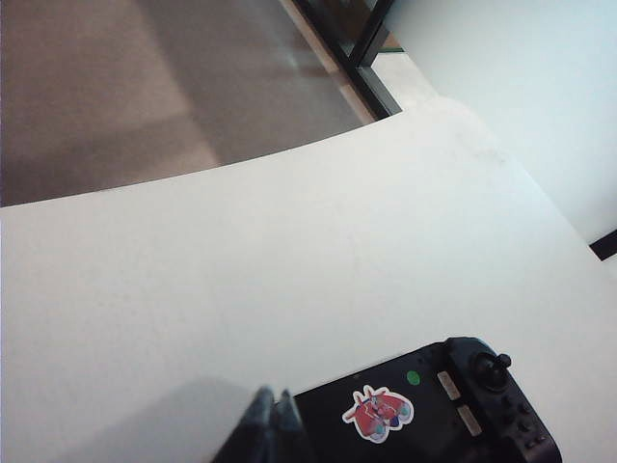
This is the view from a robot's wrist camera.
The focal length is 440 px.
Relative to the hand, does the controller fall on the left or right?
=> right
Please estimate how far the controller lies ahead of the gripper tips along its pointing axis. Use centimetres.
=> 14.8
